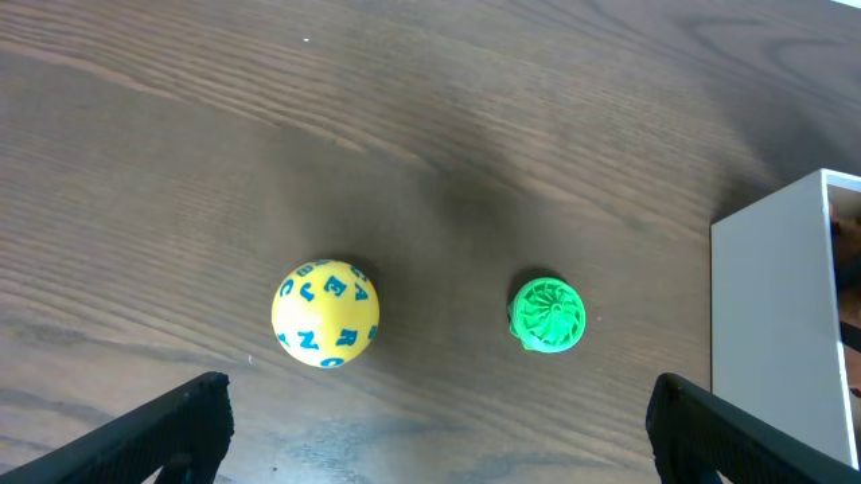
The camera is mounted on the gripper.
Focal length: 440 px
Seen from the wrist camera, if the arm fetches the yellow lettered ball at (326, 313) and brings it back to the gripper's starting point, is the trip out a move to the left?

yes

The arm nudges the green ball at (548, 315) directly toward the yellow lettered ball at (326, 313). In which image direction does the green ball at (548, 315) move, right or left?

left

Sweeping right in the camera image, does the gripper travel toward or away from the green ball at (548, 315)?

toward

